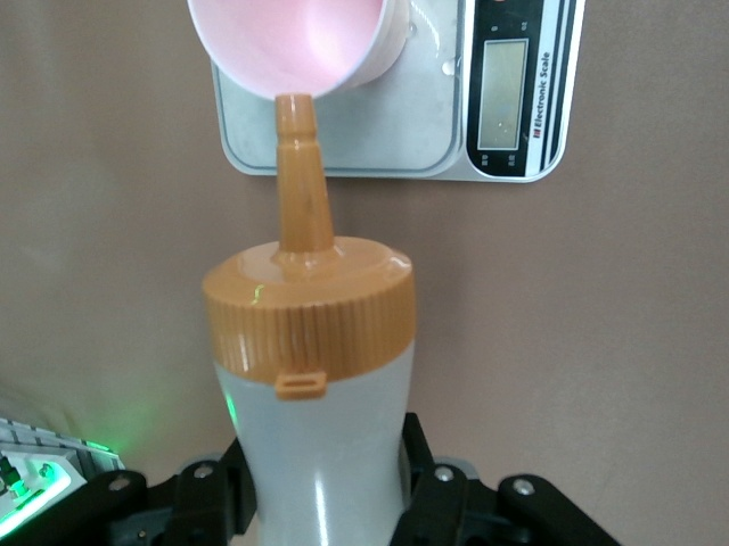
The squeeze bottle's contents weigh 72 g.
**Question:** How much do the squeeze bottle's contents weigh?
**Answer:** The squeeze bottle's contents weigh 72 g.

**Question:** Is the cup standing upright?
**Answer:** No, it's tipped over.

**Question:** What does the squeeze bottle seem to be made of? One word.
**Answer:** Plastic

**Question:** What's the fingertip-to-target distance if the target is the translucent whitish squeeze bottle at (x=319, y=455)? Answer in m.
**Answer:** 0.073

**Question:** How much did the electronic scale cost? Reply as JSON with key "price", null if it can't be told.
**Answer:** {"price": null}

